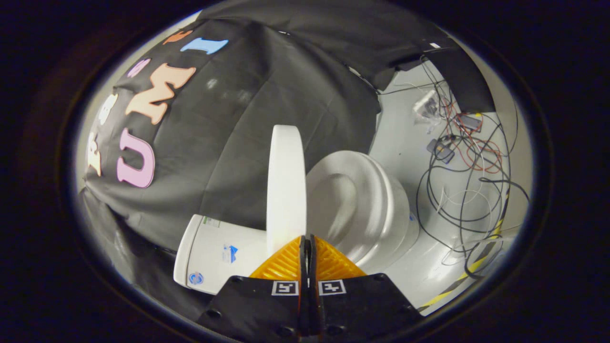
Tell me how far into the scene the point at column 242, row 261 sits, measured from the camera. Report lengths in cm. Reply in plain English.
From the viewpoint of this photo, the point at column 242, row 261 is 33.9 cm away.

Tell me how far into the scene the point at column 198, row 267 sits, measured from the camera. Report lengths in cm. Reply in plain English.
From the viewpoint of this photo, the point at column 198, row 267 is 25.1 cm away.

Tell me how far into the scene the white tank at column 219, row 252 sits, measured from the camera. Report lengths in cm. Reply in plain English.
From the viewpoint of this photo, the white tank at column 219, row 252 is 33.2 cm away.

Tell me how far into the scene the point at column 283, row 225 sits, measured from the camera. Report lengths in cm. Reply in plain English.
From the viewpoint of this photo, the point at column 283, row 225 is 14.0 cm away.

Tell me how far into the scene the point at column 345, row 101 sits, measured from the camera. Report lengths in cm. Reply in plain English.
From the viewpoint of this photo, the point at column 345, row 101 is 70.6 cm away.

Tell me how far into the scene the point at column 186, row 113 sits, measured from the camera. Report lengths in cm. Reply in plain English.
From the viewpoint of this photo, the point at column 186, row 113 is 45.5 cm away.

